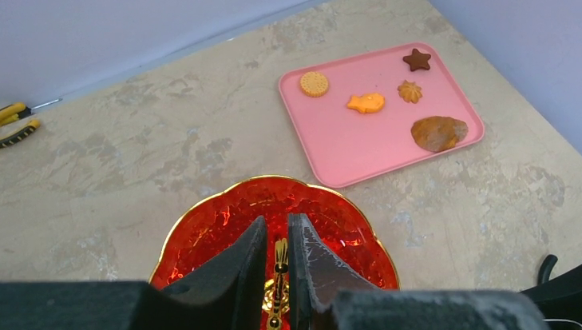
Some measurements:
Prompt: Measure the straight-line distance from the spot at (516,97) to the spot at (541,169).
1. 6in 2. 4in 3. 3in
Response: 1. 6in

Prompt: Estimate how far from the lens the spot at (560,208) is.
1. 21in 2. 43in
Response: 1. 21in

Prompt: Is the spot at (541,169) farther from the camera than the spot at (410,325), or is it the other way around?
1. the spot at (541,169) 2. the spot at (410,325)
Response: 1. the spot at (541,169)

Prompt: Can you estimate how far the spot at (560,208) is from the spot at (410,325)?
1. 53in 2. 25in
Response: 2. 25in

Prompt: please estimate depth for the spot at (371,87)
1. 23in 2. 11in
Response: 1. 23in

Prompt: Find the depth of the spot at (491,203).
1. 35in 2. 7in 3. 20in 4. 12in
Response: 3. 20in

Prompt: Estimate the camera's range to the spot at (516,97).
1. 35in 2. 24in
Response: 2. 24in

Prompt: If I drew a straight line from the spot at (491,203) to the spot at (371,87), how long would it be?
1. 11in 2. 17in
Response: 1. 11in

